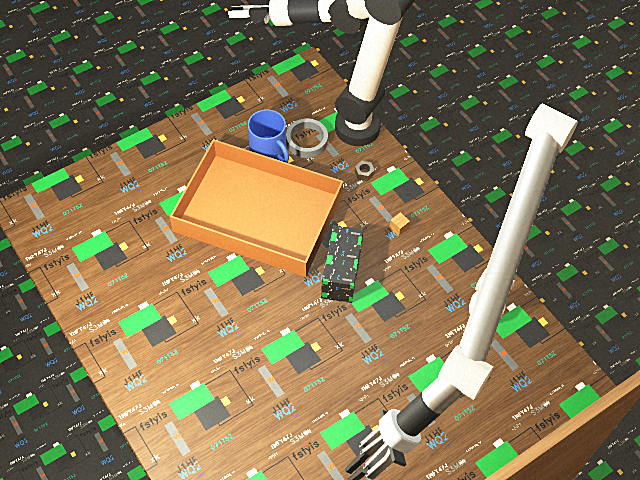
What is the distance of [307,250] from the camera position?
1.999m

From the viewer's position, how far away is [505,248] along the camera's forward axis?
134.4 centimetres

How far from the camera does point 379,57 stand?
191.0 centimetres

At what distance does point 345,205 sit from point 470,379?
2.728 ft

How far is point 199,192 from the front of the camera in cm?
207.2

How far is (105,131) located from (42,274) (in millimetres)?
1140

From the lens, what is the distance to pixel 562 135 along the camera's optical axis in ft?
4.516

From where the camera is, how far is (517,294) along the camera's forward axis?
6.421 ft

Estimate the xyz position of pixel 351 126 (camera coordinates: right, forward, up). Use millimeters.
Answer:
(72, 2130, 258)

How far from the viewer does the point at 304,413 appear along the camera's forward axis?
1810 mm

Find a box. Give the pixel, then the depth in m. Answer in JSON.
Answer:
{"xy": [342, 264], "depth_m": 1.897}

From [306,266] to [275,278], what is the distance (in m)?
0.077

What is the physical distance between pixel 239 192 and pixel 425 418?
88.0 centimetres

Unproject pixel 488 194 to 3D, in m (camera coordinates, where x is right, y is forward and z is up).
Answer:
(0.523, 2.914, 0.141)

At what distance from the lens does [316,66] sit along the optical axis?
2.278m

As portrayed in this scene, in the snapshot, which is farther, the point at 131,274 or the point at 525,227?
the point at 131,274

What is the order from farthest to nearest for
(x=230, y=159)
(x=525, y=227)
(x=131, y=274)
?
(x=230, y=159) → (x=131, y=274) → (x=525, y=227)

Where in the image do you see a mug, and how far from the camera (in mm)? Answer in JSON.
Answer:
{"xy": [268, 129], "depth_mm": 2135}

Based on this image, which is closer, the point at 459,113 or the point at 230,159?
the point at 230,159
